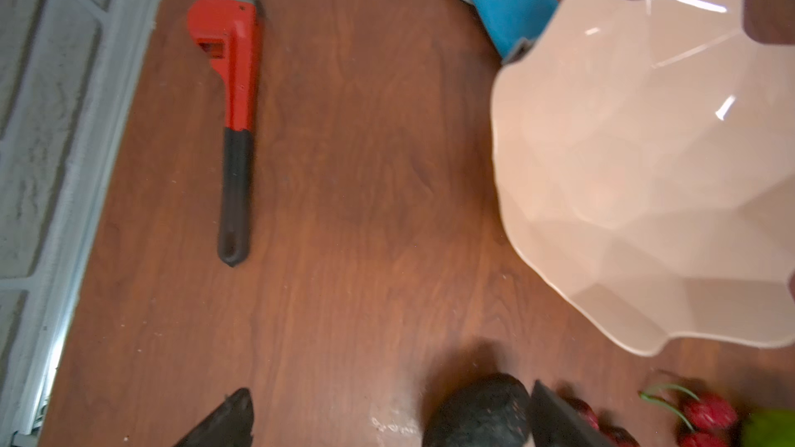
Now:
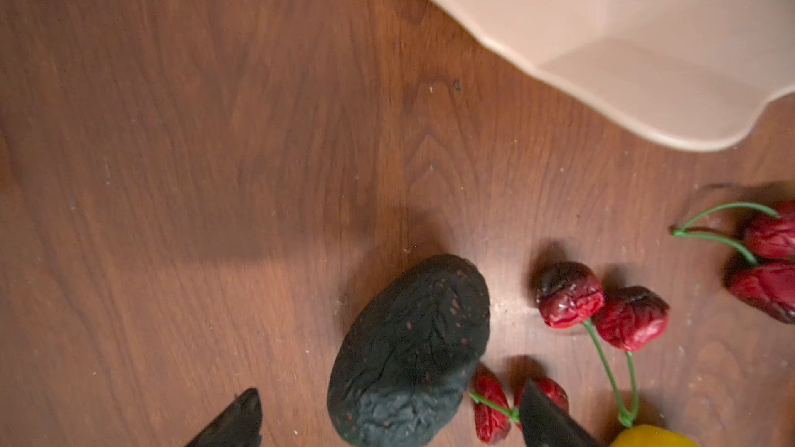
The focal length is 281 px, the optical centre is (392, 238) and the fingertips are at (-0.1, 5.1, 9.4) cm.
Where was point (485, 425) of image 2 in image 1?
out of view
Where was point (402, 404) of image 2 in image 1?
out of view
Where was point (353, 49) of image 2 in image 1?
[468, 248]
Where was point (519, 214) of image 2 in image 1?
[547, 359]
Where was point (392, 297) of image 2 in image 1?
[475, 392]
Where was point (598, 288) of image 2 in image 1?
[595, 420]
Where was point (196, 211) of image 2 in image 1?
[356, 307]
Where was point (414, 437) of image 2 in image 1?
out of view
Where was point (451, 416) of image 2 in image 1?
out of view
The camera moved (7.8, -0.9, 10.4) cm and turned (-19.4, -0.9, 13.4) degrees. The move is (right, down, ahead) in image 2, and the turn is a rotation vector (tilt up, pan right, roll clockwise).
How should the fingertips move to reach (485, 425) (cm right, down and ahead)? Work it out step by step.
Same point in image 1: out of view, so can't triangulate
Estimated depth ≈ 15.0 cm
Right of the camera ≈ 5.0 cm
Down from the camera ≈ 9.3 cm
From the fingertips = (right, down, depth) − fingertips = (5.0, 9.3, 15.0) − (-0.1, 5.1, 9.4) = (5.1, 4.2, 5.6) cm
Between the fingers? no
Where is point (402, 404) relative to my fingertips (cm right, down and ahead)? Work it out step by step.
Same point in image 1: out of view, so can't triangulate
Estimated depth ≈ 10.7 cm
Right of the camera ≈ 0.4 cm
Down from the camera ≈ 5.9 cm
From the fingertips = (right, down, depth) − fingertips = (0.4, 5.9, 10.7) − (-0.1, 5.1, 9.4) = (0.5, 0.8, 1.3) cm
Between the fingers? maybe
